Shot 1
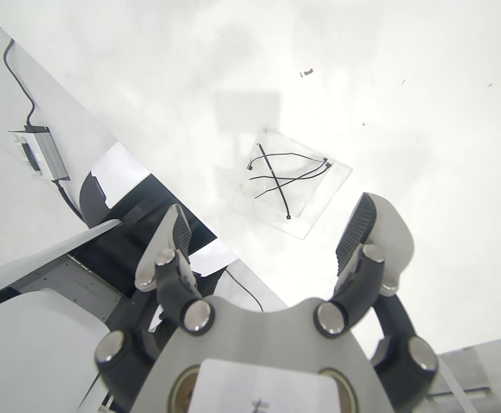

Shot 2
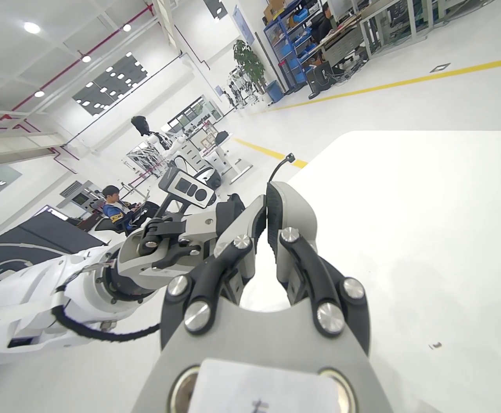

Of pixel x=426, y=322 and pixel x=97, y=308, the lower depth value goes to pixel x=97, y=308.
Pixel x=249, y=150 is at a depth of 138 inches.
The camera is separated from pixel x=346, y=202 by 16 inches.
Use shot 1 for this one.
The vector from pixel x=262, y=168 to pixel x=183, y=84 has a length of 5 inches.
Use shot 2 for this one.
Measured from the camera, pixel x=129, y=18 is 197 inches away.
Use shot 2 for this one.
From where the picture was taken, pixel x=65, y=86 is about 200 inches away.
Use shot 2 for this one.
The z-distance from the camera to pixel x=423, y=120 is 58 inches.
